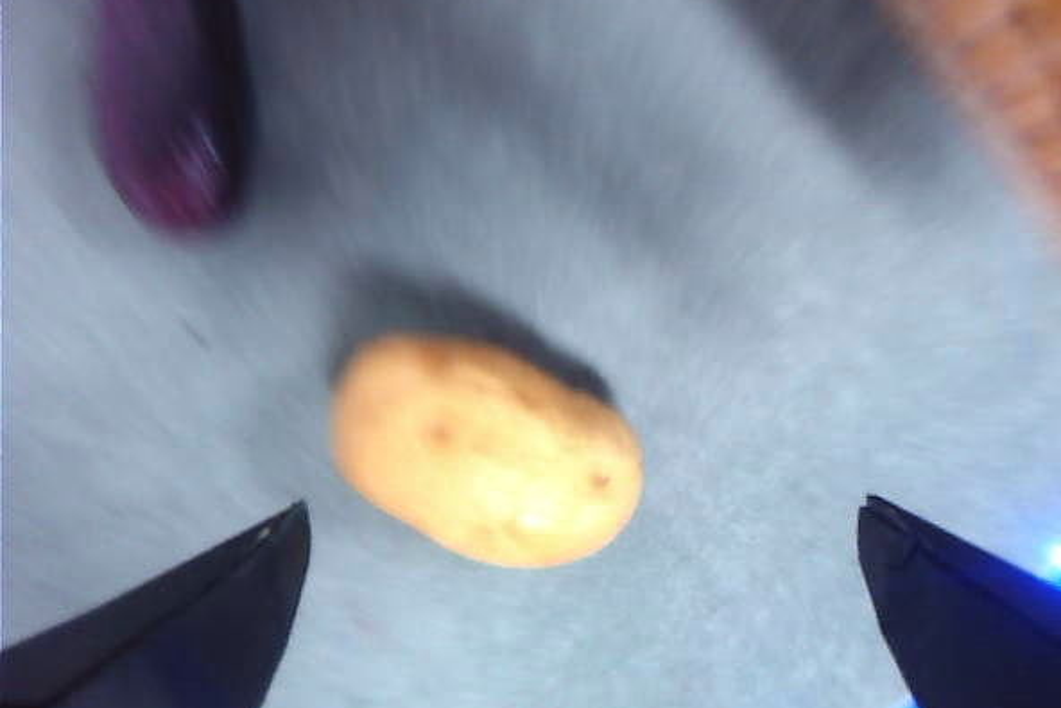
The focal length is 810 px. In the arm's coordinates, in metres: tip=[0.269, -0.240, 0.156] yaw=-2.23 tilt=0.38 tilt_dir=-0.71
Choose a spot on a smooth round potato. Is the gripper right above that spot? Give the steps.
Smooth round potato: pixel (486, 452)
Spot straight below the gripper: (581, 467)
Gap right in the image: about -0.026 m
Gap up in the image: about 0.005 m
Image right, in the arm's axes = (cos(yaw), sin(yaw)) = (cos(-2.23), sin(-2.23)) = (-0.612, -0.790)
Image up, in the arm's axes = (-sin(yaw), cos(yaw)) = (0.790, -0.612)
Move = gap right * image right + gap up * image up = -0.026 * (-0.612, -0.790) + 0.005 * (0.790, -0.612) = (0.020, 0.017) m
Goal = tip + move = (0.269, -0.240) + (0.020, 0.017) = (0.289, -0.223) m
Distance to move = sqrt(0.020^2 + 0.017^2) = 0.026 m
Lined up (within 0.02 m)? 0.026 >= 0.02, so no
